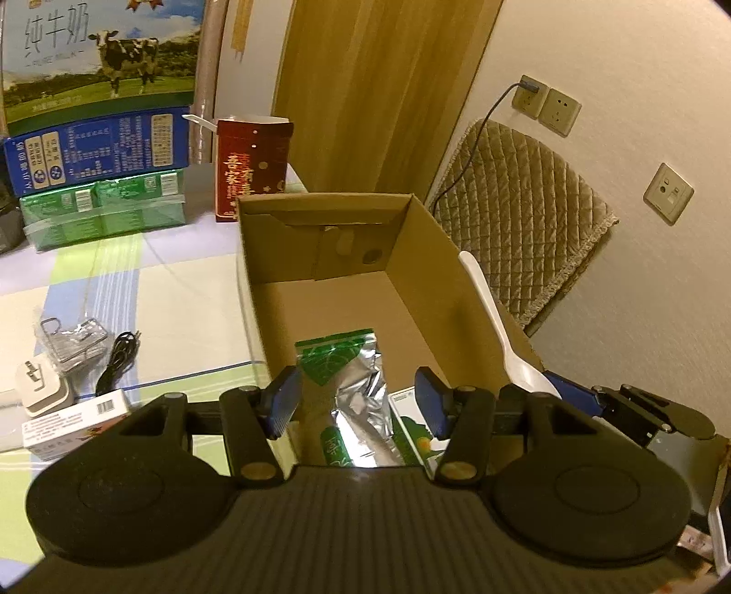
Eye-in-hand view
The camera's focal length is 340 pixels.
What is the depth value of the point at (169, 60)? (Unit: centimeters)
That's 27.5 centimeters.
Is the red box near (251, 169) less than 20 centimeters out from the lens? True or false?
False.
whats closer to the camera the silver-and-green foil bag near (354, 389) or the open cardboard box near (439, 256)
The silver-and-green foil bag is closer.
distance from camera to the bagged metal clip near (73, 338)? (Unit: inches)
Close to 9.8 inches.
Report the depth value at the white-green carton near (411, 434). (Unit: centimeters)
Estimated at 28.8 centimeters.
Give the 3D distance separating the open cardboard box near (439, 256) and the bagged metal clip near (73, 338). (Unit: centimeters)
About 40.1 centimeters, straight-line.
